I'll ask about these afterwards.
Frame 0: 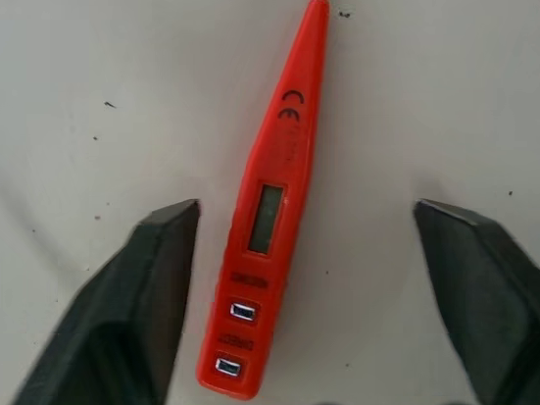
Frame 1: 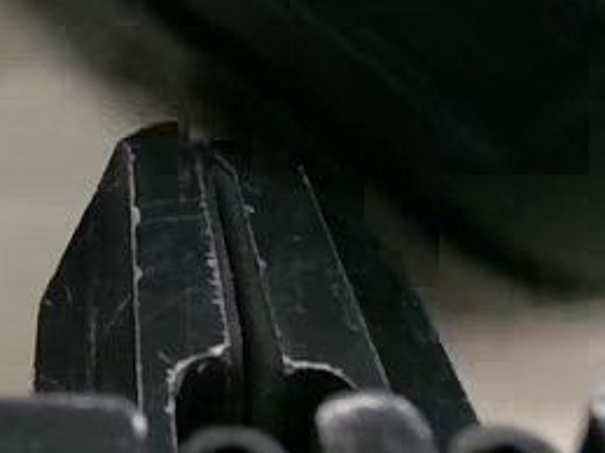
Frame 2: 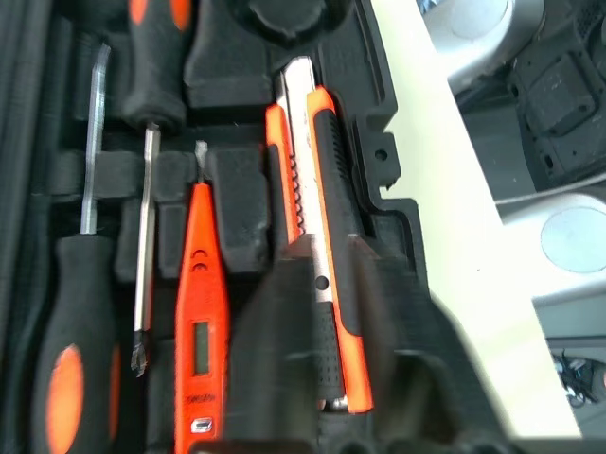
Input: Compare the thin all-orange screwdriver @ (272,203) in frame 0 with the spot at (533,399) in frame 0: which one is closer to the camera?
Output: the spot at (533,399) in frame 0
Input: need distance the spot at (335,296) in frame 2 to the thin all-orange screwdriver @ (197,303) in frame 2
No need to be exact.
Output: 45 mm
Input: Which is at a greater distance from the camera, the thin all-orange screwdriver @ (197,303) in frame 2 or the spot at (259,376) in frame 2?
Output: the thin all-orange screwdriver @ (197,303) in frame 2
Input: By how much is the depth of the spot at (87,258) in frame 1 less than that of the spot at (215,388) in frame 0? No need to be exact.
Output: 30 mm
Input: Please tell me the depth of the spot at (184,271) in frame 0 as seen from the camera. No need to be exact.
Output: 93 mm
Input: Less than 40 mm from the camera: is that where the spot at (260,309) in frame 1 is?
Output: no
